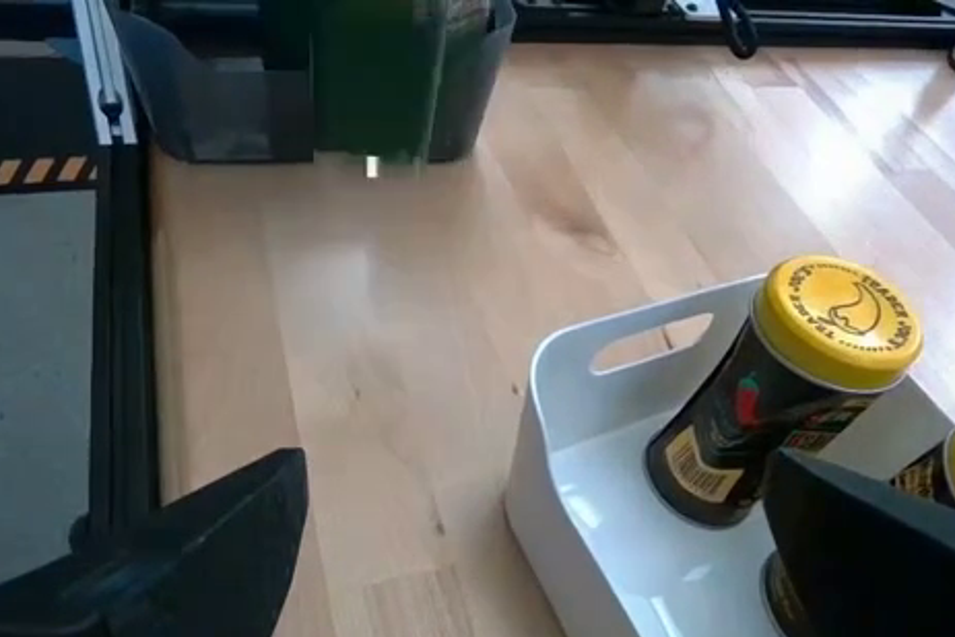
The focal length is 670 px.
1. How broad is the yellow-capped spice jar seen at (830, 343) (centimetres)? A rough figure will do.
4 cm.
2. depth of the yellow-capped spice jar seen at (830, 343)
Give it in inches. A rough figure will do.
7 in.
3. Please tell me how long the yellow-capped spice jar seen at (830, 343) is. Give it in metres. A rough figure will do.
0.11 m.
